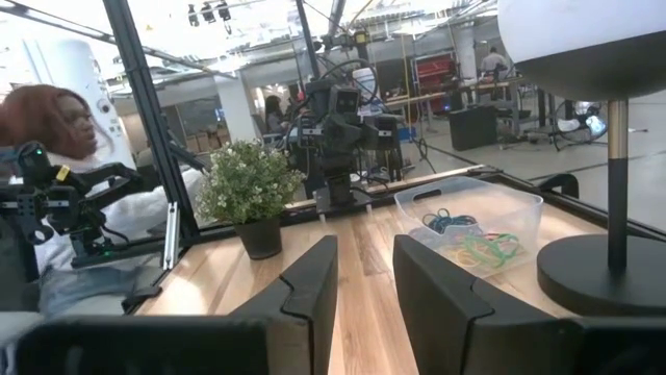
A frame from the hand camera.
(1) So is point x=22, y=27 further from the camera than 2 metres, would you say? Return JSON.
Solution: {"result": true}
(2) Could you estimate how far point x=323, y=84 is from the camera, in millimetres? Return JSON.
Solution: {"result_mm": 636}
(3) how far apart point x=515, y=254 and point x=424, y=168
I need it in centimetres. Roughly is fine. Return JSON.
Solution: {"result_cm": 341}
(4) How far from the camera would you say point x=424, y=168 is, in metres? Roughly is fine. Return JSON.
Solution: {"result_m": 3.75}
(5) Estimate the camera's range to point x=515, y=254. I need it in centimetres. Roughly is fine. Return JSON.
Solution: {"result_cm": 44}
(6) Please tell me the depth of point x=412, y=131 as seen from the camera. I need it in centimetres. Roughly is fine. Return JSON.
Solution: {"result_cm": 452}
